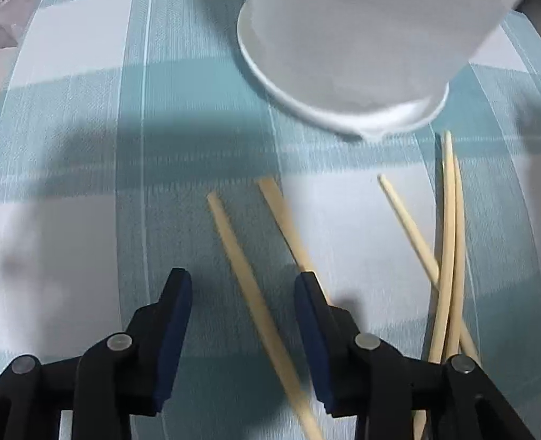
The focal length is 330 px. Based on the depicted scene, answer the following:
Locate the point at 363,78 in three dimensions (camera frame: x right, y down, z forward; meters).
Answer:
(0.036, -0.052, 0.112)

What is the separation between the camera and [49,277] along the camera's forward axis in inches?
4.64

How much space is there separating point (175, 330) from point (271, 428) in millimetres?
64

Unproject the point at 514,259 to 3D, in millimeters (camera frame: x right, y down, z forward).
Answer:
(137, 24, 146)

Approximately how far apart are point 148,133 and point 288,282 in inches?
3.56

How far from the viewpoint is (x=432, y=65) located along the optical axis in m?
0.100

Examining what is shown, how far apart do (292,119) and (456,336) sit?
129 millimetres

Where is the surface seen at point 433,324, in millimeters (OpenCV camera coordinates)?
(76, 48, 133)

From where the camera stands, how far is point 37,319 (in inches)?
4.42

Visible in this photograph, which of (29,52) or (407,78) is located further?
(29,52)

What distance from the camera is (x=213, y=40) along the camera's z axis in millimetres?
158

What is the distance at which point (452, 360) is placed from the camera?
0.225ft

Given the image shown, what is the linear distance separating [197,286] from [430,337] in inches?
4.19

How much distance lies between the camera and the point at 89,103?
0.140 meters

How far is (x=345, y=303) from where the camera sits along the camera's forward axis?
0.132 meters

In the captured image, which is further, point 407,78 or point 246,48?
point 246,48

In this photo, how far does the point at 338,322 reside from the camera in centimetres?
8.9

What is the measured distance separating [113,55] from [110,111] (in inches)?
1.51

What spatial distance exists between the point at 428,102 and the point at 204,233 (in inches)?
4.63

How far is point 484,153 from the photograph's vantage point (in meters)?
0.160
